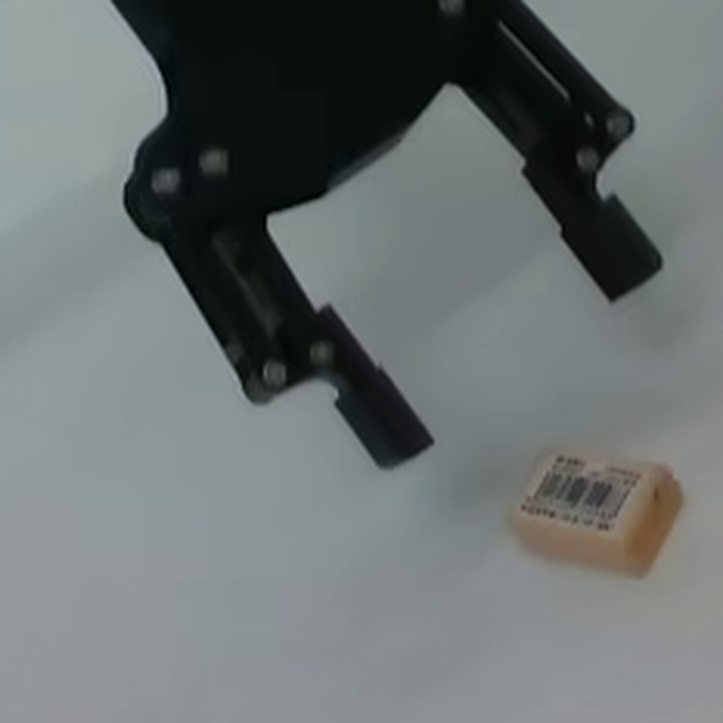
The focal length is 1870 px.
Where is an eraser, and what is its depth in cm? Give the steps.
Location: (600, 507)
Edges: (521, 494), (673, 526)
Apparent span = √((673 − 521)² + (526 − 494)²) = 155 px
Physical span ≈ 3.3 cm
Distance from the camera = focal length × physical span ÷ apparent span = 1870 × 3.3 ÷ 155 = 39.8 cm
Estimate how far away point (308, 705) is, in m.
0.417
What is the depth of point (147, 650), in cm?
45.6
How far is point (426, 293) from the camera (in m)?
0.507
